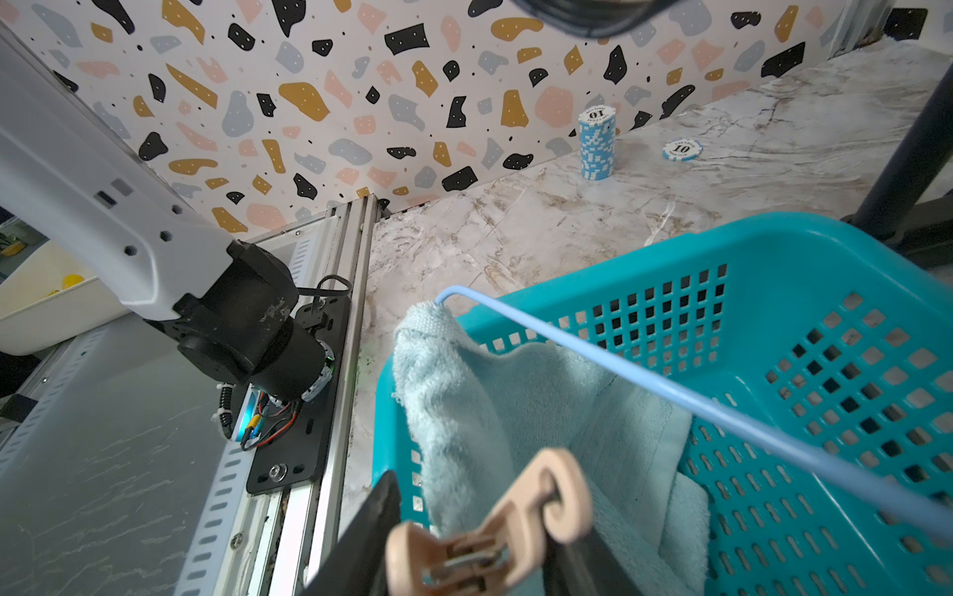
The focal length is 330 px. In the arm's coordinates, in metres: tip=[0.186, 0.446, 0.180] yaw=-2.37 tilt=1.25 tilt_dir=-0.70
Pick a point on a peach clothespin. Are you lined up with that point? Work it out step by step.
Peach clothespin: pixel (515, 516)
Spot straight below the gripper: (538, 571)
Gap right in the image ≈ 0.016 m, after correcting for the viewing angle (in raw pixels, the point is left of the landing spot)
Gap up in the image ≈ -0.013 m, after correcting for the viewing angle (in raw pixels, the point is above the landing spot)
Image right, in the arm's axes = (cos(yaw), sin(yaw)) = (cos(-2.37), sin(-2.37)) = (-0.717, -0.697)
Image up, in the arm's axes = (-sin(yaw), cos(yaw)) = (0.697, -0.717)
Move = gap right × image right + gap up × image up = 0.016 × (-0.717, -0.697) + (-0.013) × (0.697, -0.717) = (-0.021, -0.002) m
Target = tip + move = (0.186, 0.446) + (-0.021, -0.002) = (0.165, 0.444) m
Length of the move = √((-0.021)² + (-0.002)²) = 0.021 m
Lined up (within 0.02 m)? 0.021 ≥ 0.02, so no
